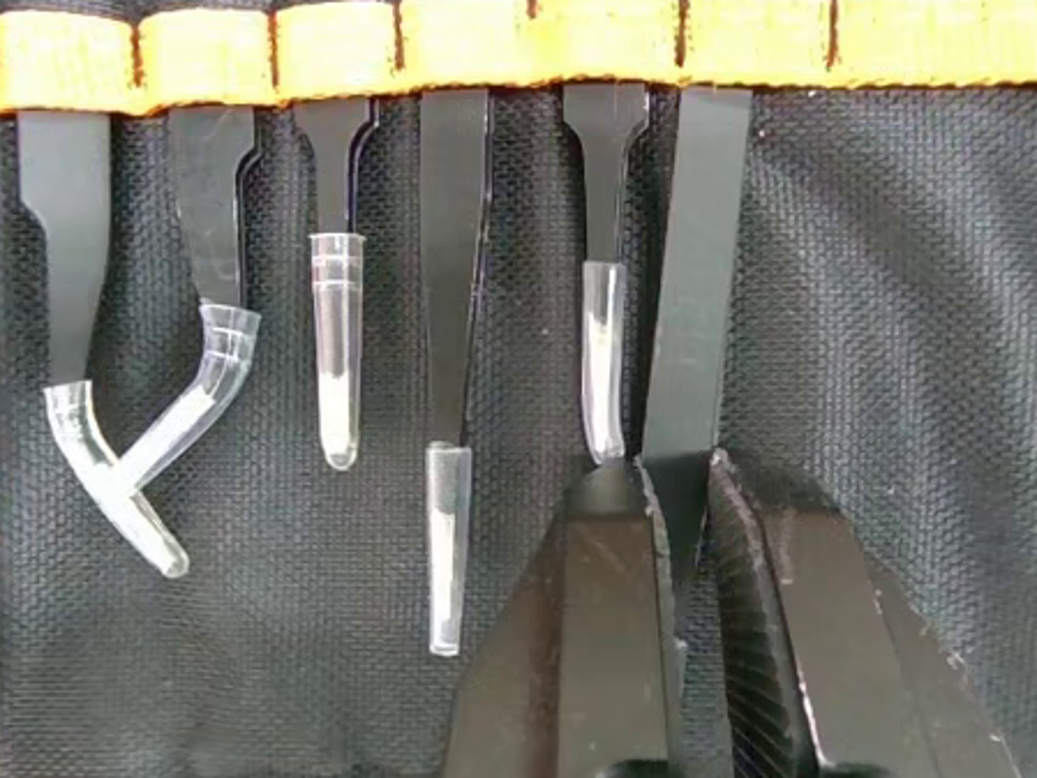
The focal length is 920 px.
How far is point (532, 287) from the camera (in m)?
0.106
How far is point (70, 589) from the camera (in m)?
0.110
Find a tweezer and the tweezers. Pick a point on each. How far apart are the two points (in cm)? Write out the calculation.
Tweezer: pixel (453, 116), depth ~ 10.2 cm
Tweezers: pixel (63, 146), depth ~ 10.2 cm
Difference in the image plane ~ 4.4 cm
Depth difference = 10.2 - 10.2 = 0.0 cm
Total distance = sqrt(difference in the image plane**2 + depth difference**2) = sqrt(4.4**2 + 0.0**2) = 4.4 cm
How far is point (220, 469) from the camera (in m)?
0.108
